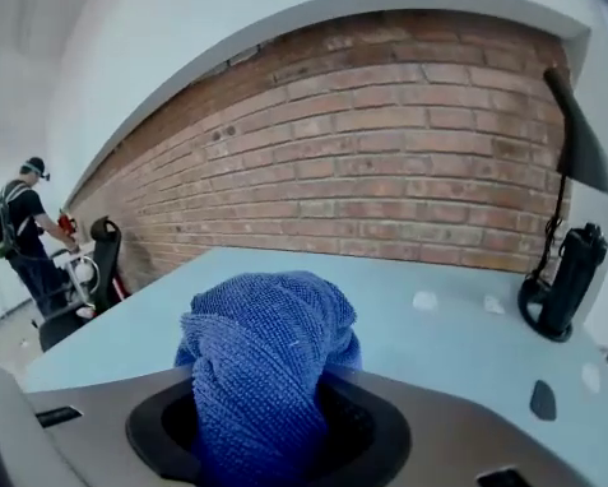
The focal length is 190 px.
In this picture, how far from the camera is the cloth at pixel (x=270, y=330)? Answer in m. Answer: Seen from the camera, the cloth at pixel (x=270, y=330) lies at a depth of 0.071 m.
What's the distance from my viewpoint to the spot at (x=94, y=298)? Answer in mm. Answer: The z-distance from the camera to the spot at (x=94, y=298) is 815 mm.
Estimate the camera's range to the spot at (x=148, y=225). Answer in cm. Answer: The spot at (x=148, y=225) is at a depth of 98.0 cm.
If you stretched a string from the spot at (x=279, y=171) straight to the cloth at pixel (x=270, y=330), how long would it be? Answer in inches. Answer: The Euclidean distance from the spot at (x=279, y=171) to the cloth at pixel (x=270, y=330) measures 23.1 in.
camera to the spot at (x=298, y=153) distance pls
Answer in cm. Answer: The range from the camera to the spot at (x=298, y=153) is 55.1 cm.
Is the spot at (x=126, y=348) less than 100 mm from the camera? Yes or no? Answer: no
